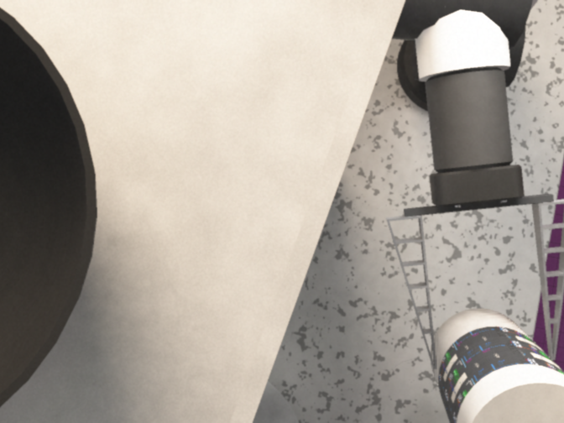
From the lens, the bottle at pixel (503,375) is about 44.6 cm away.
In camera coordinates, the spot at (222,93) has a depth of 28.6 cm.
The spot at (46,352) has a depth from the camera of 22.3 cm.
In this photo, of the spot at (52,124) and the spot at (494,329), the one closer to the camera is the spot at (52,124).
